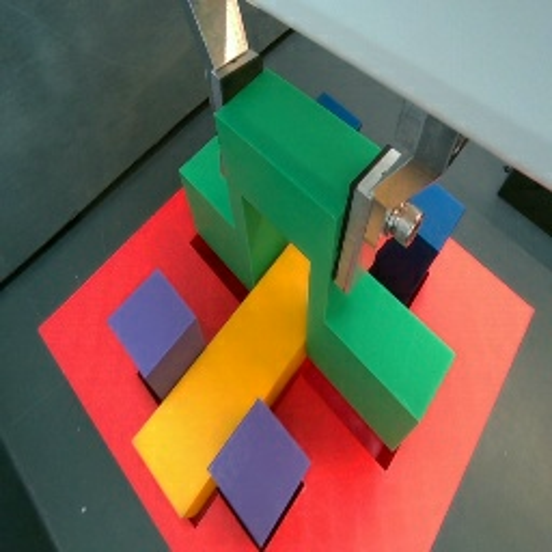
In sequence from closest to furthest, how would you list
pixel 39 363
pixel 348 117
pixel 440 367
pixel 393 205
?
pixel 393 205
pixel 440 367
pixel 348 117
pixel 39 363

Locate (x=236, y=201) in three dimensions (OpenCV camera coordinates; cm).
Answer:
(-1.6, -2.8, 16.4)

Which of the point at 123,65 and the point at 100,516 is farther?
the point at 123,65

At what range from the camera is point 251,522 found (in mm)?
125

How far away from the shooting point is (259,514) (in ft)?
0.414

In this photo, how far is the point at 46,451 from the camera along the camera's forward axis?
0.234 meters

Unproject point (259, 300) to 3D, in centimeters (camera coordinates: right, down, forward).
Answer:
(-0.5, 0.9, 19.0)

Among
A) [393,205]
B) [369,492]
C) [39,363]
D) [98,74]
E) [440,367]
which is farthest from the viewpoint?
[98,74]

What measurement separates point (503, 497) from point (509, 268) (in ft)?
0.479

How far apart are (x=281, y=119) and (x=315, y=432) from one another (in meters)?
0.128

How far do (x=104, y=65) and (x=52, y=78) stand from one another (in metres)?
0.043

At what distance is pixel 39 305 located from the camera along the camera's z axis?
0.276 m

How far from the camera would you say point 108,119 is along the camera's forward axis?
307 mm

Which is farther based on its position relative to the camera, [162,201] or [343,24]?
[162,201]

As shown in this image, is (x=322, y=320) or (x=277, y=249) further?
(x=277, y=249)

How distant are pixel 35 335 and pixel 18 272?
5.2 cm

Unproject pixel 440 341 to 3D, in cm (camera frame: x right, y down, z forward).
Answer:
(7.7, 2.1, 15.1)

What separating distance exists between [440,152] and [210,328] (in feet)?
0.515

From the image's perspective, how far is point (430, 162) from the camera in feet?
0.295

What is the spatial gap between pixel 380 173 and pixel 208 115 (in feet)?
0.951

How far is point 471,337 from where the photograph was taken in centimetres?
21.3

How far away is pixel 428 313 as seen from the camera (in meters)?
0.219

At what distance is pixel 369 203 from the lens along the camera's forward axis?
0.105 metres
